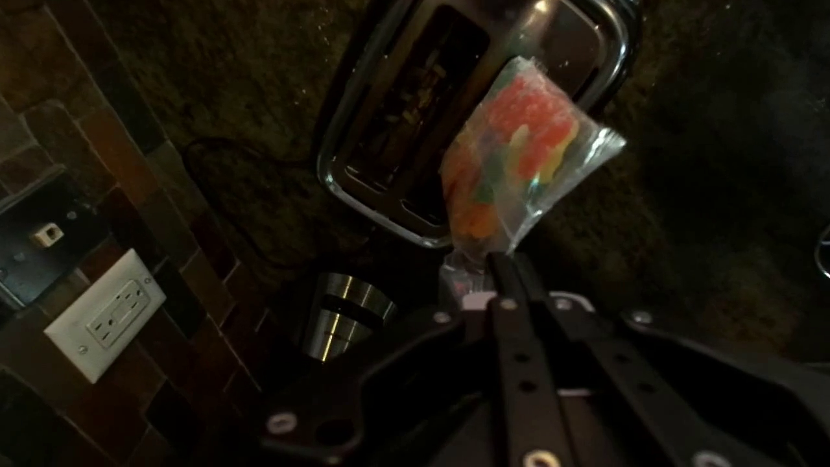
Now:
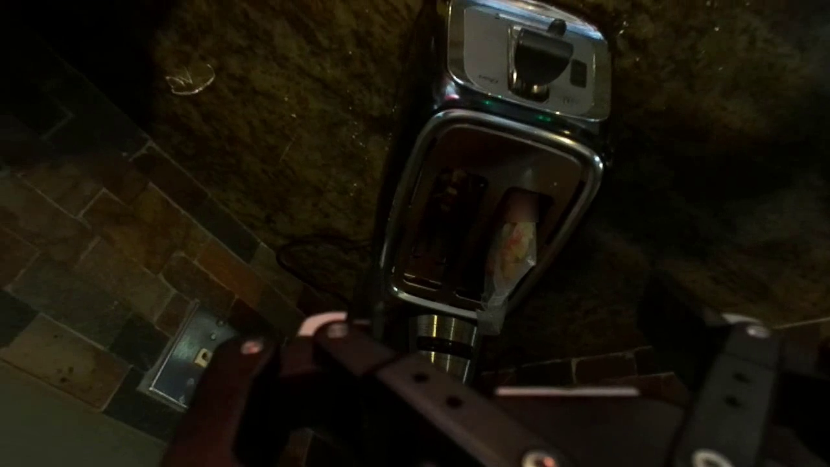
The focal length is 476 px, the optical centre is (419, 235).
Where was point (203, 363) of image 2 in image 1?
[47, 241]
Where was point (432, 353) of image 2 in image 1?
[336, 315]
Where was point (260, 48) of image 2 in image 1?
out of view
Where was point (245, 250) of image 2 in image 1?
[146, 139]
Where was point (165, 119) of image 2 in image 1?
out of view
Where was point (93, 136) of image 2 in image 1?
out of view
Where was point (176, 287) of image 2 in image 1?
[39, 139]
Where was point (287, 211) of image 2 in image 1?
[212, 106]
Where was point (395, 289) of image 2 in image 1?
[330, 180]
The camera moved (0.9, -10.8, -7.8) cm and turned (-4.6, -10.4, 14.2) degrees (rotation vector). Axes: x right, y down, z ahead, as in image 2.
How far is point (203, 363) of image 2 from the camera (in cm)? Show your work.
Same point in image 1: (47, 241)
Lens distortion: small
Without the rotation = (47, 241) rotated by (4.6, 10.4, -14.2) degrees = (177, 275)
Shift in y = 275 - 363 = -88 px
Pixels from centre = 275 - 235 = 40 px
Depth = (focal length * move down - pixels from centre * move ahead) / shift = (476 * (-10.8) - 40 * (-7.8)) / (-88) = (-5140.8 - (-312)) / (-88) = -4828.8 / (-88) = 54.9 cm
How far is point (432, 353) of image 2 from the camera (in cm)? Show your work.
Same point in image 1: (336, 315)
Lens distortion: small
Without the rotation = (336, 315) rotated by (4.6, 10.4, -14.2) degrees = (440, 283)
Shift in y = 283 - 353 = -70 px
Pixels from centre = 283 - 235 = 48 px
Depth = (focal length * move down - pixels from centre * move ahead) / shift = (476 * (-10.8) - 48 * (-7.8)) / (-70) = (-5140.8 - (-374.4)) / (-70) = -4766.4 / (-70) = 68.1 cm
